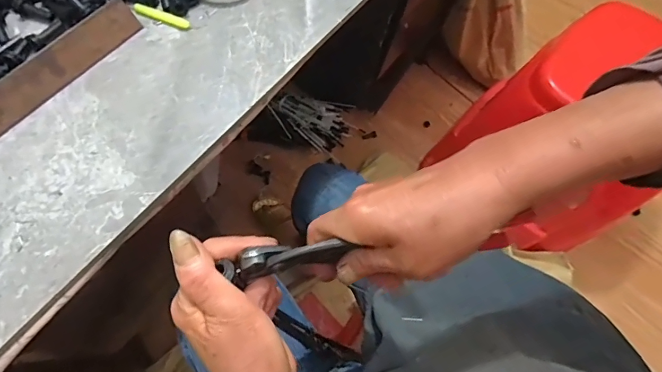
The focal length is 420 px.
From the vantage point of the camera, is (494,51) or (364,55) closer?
(364,55)

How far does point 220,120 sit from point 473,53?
43.45 inches

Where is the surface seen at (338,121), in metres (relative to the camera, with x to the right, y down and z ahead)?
(0.015, -0.189, 1.231)

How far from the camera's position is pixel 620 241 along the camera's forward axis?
1269 mm

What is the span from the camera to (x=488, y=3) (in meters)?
1.138

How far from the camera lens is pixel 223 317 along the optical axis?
24.9 centimetres

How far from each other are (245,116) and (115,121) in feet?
0.401

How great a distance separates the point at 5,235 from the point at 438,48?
1.282 m

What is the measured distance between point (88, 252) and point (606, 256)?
4.339 ft

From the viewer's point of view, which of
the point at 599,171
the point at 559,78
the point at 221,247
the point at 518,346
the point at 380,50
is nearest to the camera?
the point at 599,171

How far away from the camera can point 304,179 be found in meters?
0.700

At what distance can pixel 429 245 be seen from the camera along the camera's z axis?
255mm

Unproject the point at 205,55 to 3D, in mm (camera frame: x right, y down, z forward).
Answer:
(-128, -132, 407)

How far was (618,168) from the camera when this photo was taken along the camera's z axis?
9.42 inches

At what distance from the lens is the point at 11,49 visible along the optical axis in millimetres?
373

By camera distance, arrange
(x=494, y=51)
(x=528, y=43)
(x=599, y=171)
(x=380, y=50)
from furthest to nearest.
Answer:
(x=528, y=43) → (x=494, y=51) → (x=380, y=50) → (x=599, y=171)

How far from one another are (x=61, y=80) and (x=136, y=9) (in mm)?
109

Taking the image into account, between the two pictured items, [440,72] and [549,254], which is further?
[440,72]

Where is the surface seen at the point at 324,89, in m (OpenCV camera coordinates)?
(-0.022, -0.275, 1.188)

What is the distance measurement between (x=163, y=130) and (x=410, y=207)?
0.242 meters

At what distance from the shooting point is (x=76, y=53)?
1.232 feet

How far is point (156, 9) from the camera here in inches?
16.39
